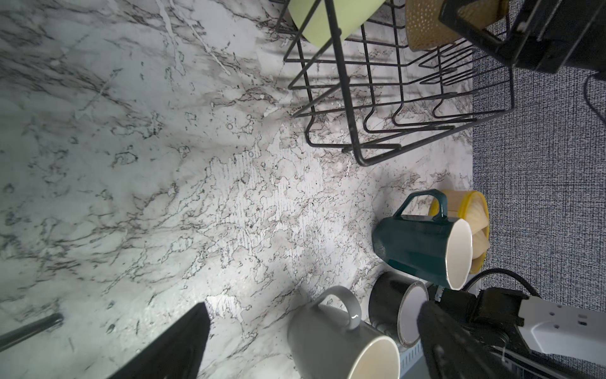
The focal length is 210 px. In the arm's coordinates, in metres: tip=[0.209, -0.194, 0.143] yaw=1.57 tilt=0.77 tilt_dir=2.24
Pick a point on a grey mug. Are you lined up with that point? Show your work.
Grey mug: pixel (327, 335)
Spot straight below the gripper: (222, 249)
Error right in the picture ≈ 0.076 m
Error up in the picture ≈ -0.075 m
Picture right, in the arm's axes = (cos(yaw), sin(yaw)) = (cos(1.57), sin(1.57)) = (0.001, 1.000)
Picture up, in the arm's axes = (-sin(yaw), cos(yaw)) = (-1.000, 0.001)
Move = error right × picture right + error up × picture up = 0.076 × (0.001, 1.000) + (-0.075) × (-1.000, 0.001) = (0.075, 0.076) m
Target = tip + move = (0.209, -0.194) + (0.075, 0.076) = (0.284, -0.118) m
Length of the move = √(0.075² + 0.076²) = 0.107 m
Lined up (within 0.02 m)? 0.107 ≥ 0.02, so no
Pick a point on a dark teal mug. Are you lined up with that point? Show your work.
Dark teal mug: pixel (417, 245)
Spot straight below the gripper: (222, 249)
Error right in the picture ≈ 0.214 m
Error up in the picture ≈ -0.014 m
Picture right, in the arm's axes = (cos(yaw), sin(yaw)) = (cos(1.57), sin(1.57)) = (0.001, 1.000)
Picture up, in the arm's axes = (-sin(yaw), cos(yaw)) = (-1.000, 0.001)
Move = error right × picture right + error up × picture up = 0.214 × (0.001, 1.000) + (-0.014) × (-1.000, 0.001) = (0.014, 0.214) m
Target = tip + move = (0.209, -0.194) + (0.014, 0.214) = (0.223, 0.020) m
Length of the move = √(0.014² + 0.214²) = 0.214 m
Lined up (within 0.02 m)? 0.214 ≥ 0.02, so no
